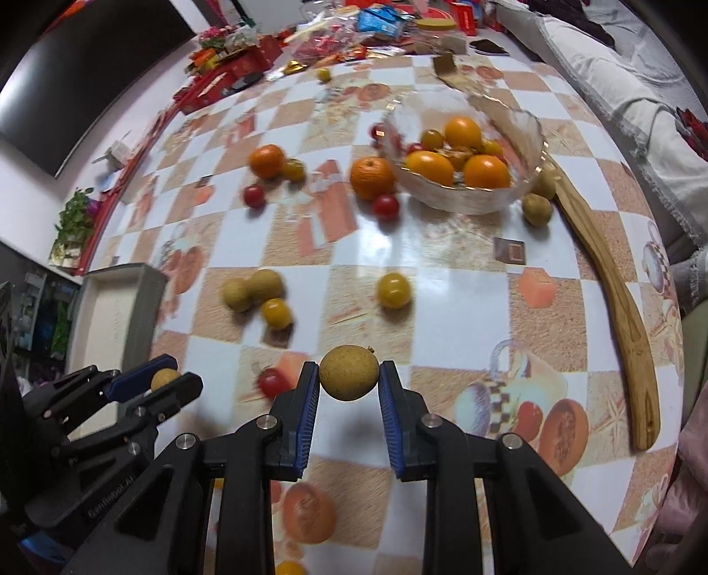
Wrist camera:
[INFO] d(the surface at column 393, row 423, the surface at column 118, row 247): 18.8 in
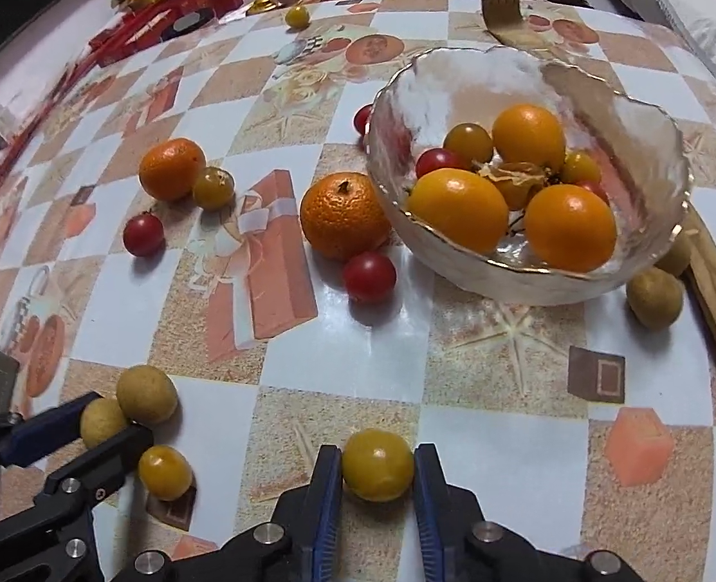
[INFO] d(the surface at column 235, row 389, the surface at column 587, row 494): 5.5 in
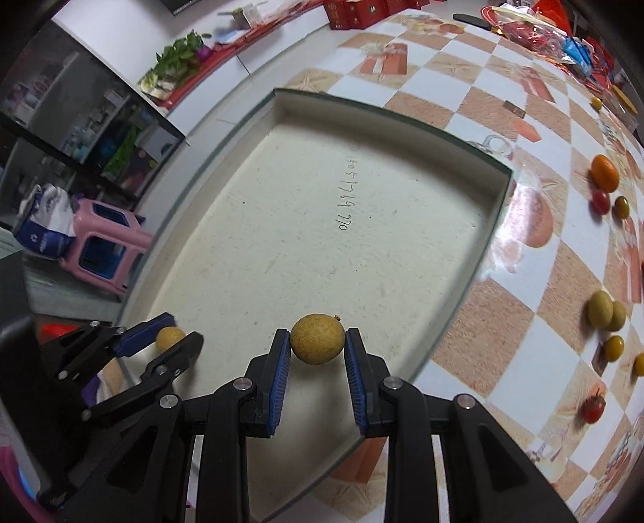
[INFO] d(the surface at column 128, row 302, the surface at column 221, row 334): 4.1 in
